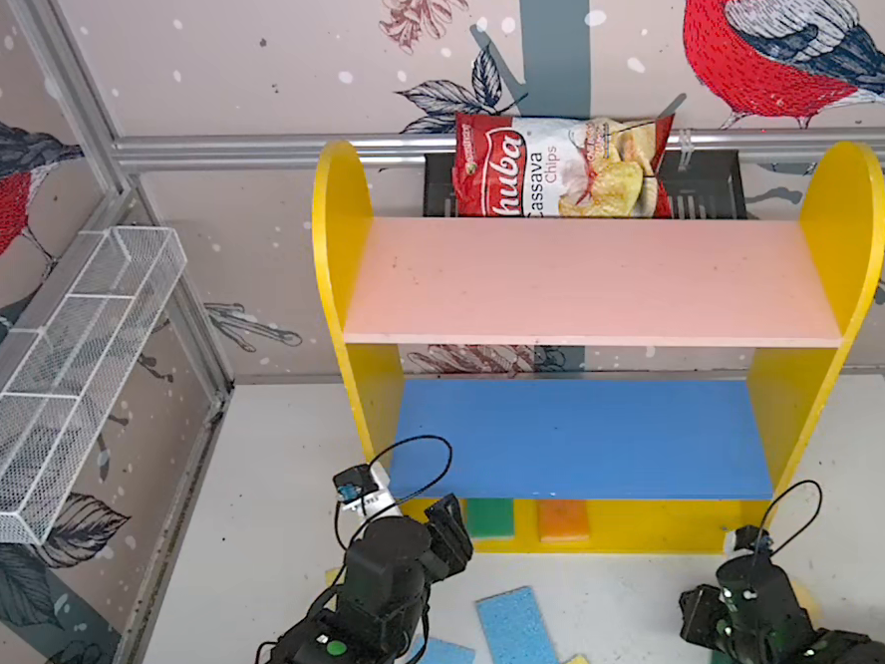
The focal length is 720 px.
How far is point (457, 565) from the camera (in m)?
0.726
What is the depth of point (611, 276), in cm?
76.9
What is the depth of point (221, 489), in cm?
110.9
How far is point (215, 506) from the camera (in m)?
1.081
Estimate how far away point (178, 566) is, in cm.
101.9
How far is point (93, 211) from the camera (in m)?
0.934
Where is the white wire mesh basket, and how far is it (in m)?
(18, 469), 0.721 m
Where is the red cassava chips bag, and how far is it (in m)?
(507, 166), 0.883 m
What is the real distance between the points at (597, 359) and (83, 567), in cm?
82.2
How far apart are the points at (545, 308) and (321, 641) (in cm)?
37.8
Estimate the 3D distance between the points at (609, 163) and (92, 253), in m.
0.635
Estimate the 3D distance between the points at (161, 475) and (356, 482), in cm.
61.6
